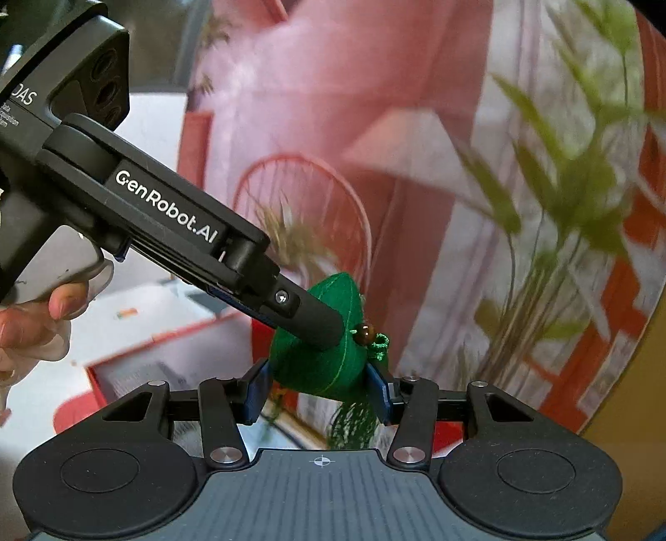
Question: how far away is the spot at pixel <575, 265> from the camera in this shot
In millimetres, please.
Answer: 343 mm

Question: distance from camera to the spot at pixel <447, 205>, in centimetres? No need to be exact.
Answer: 45 cm

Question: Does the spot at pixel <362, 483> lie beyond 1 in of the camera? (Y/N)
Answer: Y

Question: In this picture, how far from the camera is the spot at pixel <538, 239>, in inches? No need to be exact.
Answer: 15 in

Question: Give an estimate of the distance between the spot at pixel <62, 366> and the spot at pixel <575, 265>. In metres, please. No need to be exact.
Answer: 0.80 m

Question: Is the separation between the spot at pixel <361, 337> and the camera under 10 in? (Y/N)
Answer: Y

